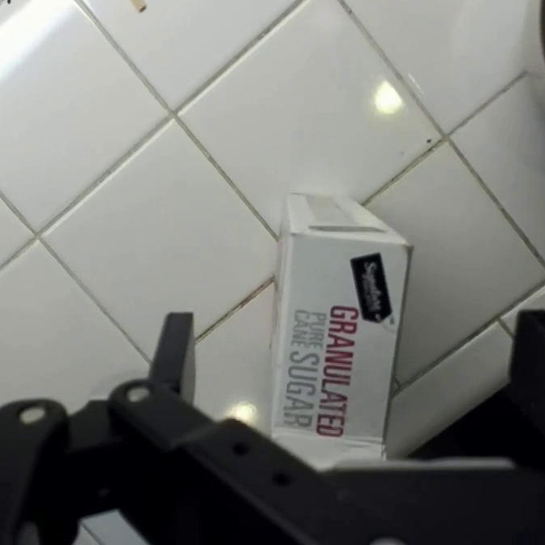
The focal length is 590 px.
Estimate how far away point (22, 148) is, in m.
0.353
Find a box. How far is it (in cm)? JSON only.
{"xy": [341, 272], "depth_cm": 18.7}
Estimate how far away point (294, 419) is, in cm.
19.7
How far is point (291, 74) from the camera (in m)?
0.338
